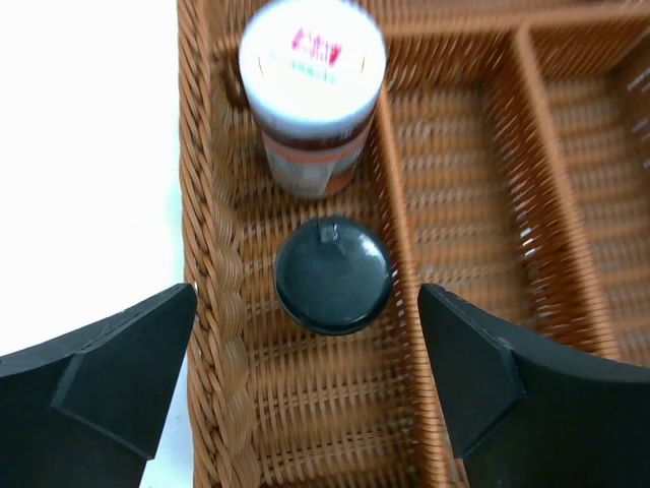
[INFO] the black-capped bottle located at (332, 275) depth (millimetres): 134
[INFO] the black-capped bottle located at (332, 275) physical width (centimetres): 4
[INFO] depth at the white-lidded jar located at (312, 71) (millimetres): 164
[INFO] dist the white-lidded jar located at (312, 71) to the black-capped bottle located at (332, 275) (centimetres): 9
